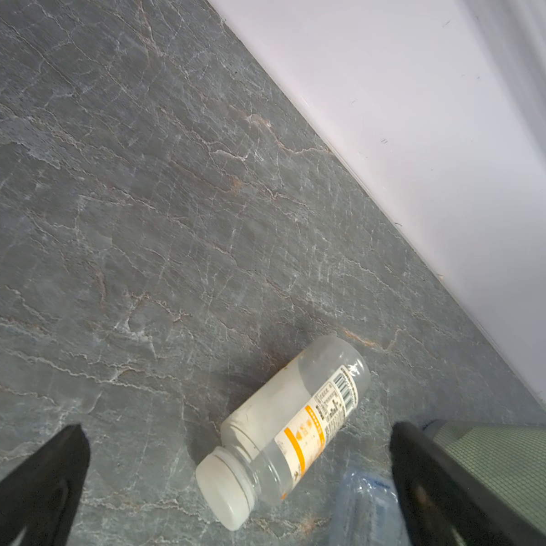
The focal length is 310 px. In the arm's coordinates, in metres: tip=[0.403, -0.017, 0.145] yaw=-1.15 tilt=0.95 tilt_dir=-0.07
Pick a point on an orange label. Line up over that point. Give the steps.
Orange label: at (291, 426)
Where the gripper would land: (116, 414)
Gap right in the picture ≈ 0.097 m
Gap up in the picture ≈ -0.007 m
Picture right, in the arm's axes = (cos(yaw), sin(yaw)) = (cos(-1.15), sin(-1.15)) = (0.408, -0.913)
Picture up, in the arm's axes = (-sin(yaw), cos(yaw)) = (0.913, 0.408)
Move = gap right * picture right + gap up * picture up = 0.097 * (0.408, -0.913) + (-0.007) * (0.913, 0.408) = (0.033, -0.091) m
Target = tip + move = (0.403, -0.017) + (0.033, -0.091) = (0.436, -0.108) m
Distance to move = sqrt(0.033^2 + (-0.091)^2) = 0.097 m
Lined up before the move (within 0.02 m)? 0.097 >= 0.02, so no
